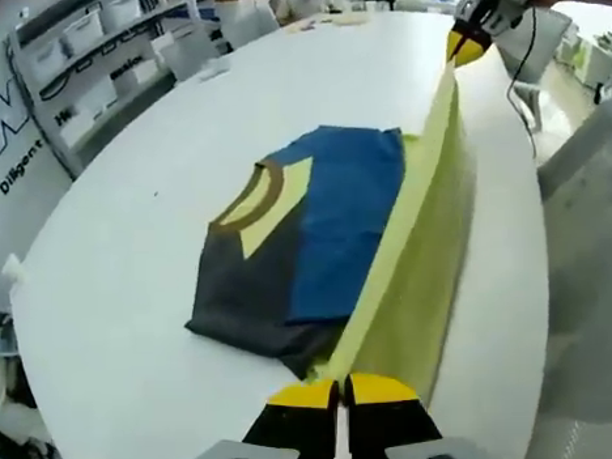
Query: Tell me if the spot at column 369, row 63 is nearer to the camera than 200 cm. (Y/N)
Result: Y
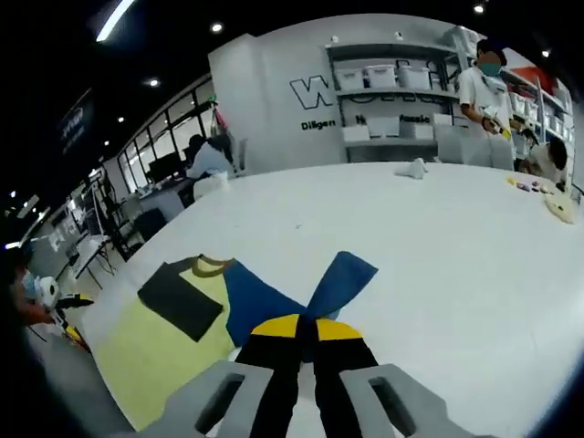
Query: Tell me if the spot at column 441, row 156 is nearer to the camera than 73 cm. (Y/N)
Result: N
